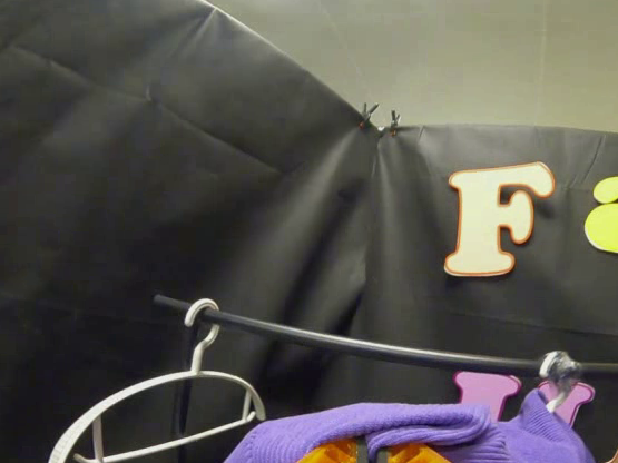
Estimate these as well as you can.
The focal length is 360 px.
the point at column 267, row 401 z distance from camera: 69 centimetres
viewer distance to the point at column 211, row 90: 63 centimetres
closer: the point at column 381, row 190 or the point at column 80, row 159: The point at column 80, row 159
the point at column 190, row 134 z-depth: 60 centimetres
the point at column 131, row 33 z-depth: 49 centimetres
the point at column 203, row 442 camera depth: 55 centimetres
